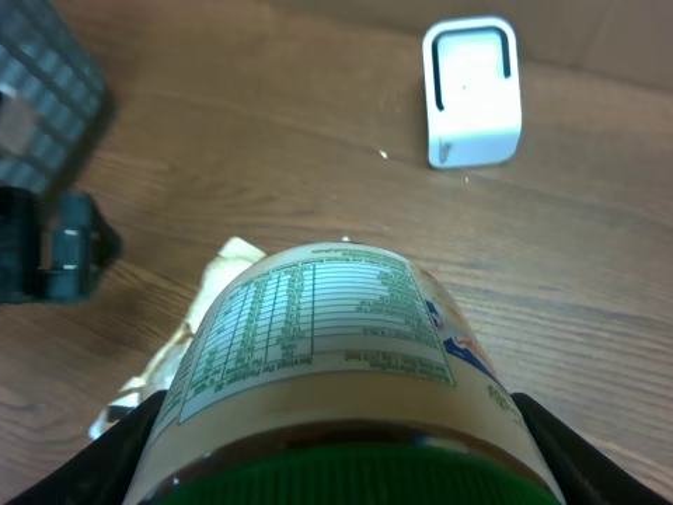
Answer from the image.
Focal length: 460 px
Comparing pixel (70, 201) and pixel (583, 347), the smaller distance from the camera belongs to pixel (70, 201).
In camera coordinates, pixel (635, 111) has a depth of 0.468 m.
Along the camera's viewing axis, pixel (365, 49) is 0.547 m out.
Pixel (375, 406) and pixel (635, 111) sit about 0.541 m from each other.
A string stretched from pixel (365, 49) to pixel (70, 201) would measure 0.392 m.
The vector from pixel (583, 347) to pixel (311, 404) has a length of 0.415 m.
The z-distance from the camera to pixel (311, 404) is 0.064 m.
